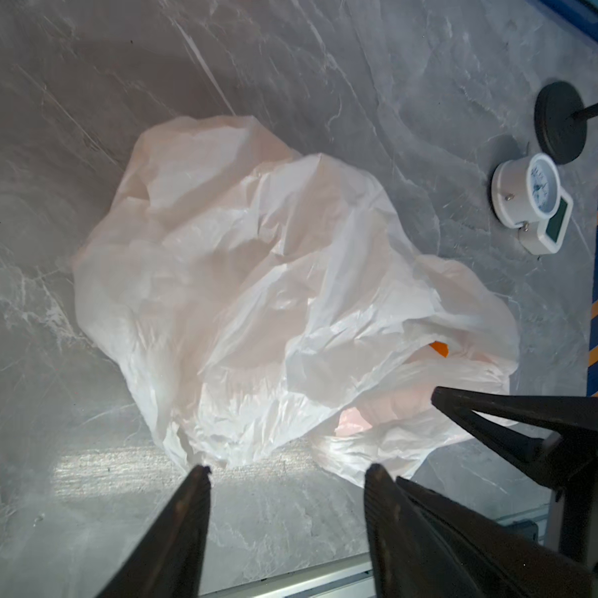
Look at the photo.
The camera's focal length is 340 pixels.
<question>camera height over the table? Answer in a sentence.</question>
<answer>The camera is 30.8 centimetres above the table.</answer>
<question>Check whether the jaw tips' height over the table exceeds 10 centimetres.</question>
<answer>yes</answer>
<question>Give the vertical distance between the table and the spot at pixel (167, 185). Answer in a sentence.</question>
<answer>Relative to the table, the height of the spot at pixel (167, 185) is 13.9 centimetres.</answer>
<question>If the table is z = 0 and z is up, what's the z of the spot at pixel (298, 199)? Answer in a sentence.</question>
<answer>Relative to the table, the height of the spot at pixel (298, 199) is 14.2 centimetres.</answer>
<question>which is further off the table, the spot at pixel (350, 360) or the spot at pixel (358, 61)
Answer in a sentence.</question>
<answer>The one that's higher is the spot at pixel (350, 360).</answer>
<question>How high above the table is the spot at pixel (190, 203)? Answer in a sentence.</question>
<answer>The spot at pixel (190, 203) is 13.9 centimetres above the table.</answer>
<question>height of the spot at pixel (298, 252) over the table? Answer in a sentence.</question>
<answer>Measured up from the table, the spot at pixel (298, 252) is at 15.3 centimetres.</answer>
